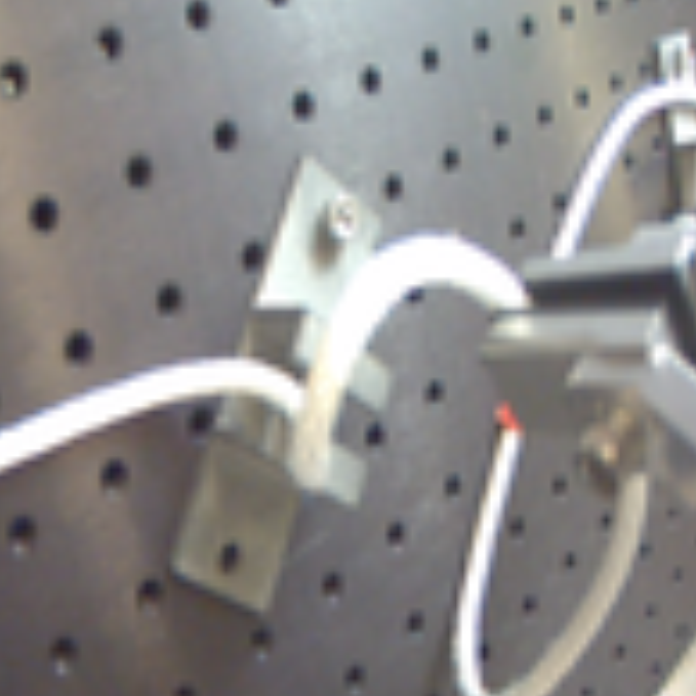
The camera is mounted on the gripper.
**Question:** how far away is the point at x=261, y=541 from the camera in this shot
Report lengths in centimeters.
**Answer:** It's about 19.3 centimeters away.

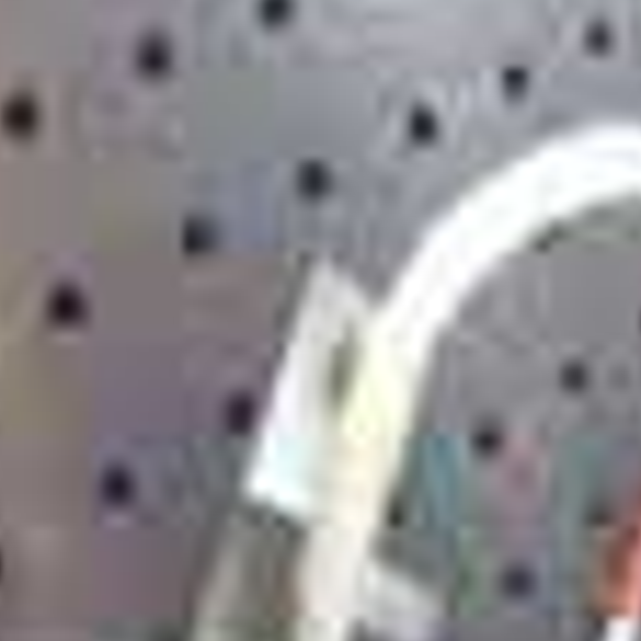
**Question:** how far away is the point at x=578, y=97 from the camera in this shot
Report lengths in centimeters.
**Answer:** It's about 24.7 centimeters away.

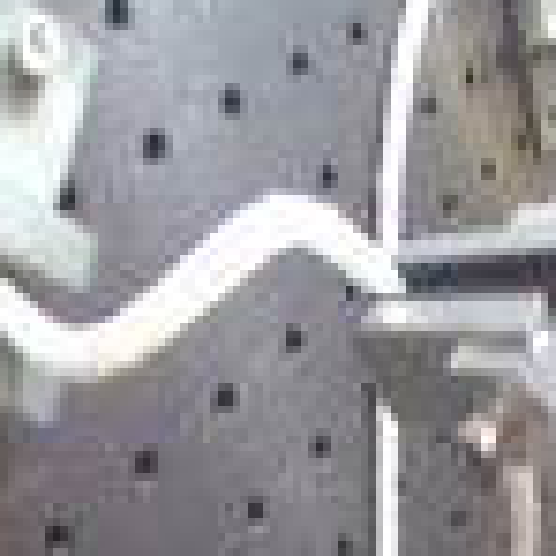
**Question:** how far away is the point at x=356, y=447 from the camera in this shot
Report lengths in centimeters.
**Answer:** It's about 22.2 centimeters away.

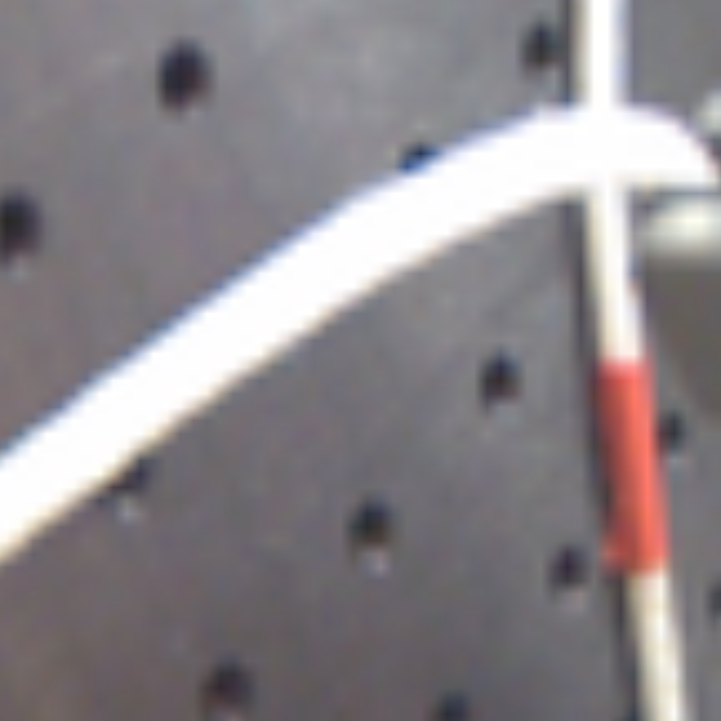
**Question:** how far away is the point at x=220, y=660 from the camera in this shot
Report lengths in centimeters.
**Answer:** It's about 16.5 centimeters away.

